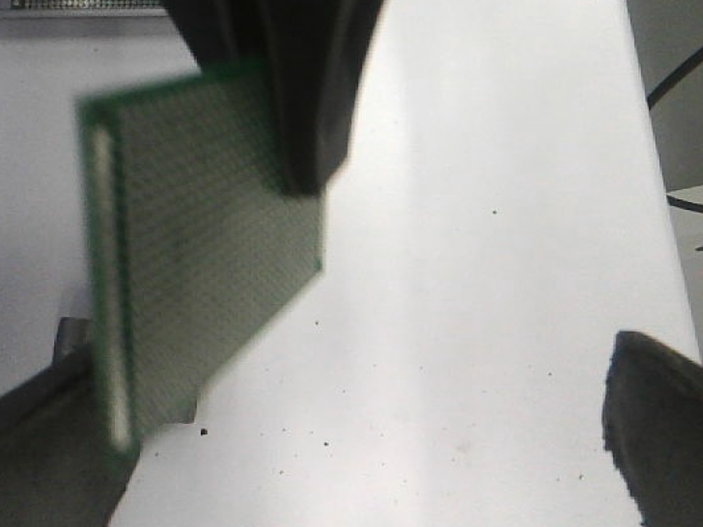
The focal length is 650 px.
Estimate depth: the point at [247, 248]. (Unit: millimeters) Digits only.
116
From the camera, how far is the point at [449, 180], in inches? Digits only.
11.3
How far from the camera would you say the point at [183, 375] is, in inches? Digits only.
4.1
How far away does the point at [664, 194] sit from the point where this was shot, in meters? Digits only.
0.291
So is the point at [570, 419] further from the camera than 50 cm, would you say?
no
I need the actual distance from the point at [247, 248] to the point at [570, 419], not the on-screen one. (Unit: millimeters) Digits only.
199
